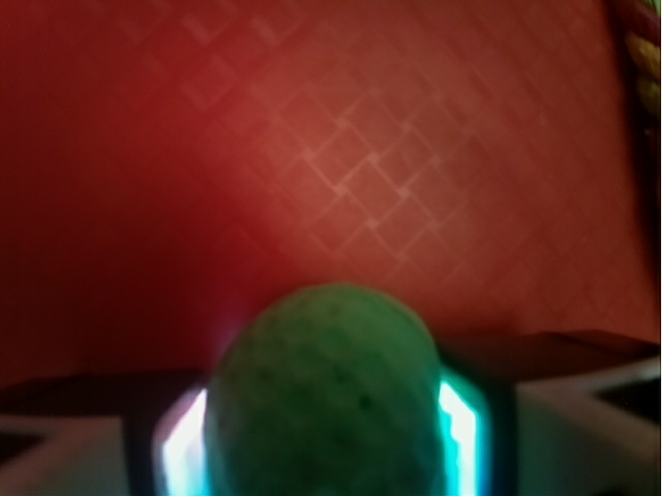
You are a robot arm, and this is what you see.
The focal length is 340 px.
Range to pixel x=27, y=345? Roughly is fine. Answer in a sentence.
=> It's about 0.06 meters away.
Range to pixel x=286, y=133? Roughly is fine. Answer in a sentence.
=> It's about 0.06 meters away.
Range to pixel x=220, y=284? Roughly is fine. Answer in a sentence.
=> It's about 0.06 meters away.
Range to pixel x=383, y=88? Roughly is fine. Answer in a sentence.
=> It's about 0.06 meters away.
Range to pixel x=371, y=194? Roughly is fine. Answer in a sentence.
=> It's about 0.07 meters away.
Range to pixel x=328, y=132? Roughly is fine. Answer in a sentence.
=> It's about 0.06 meters away.
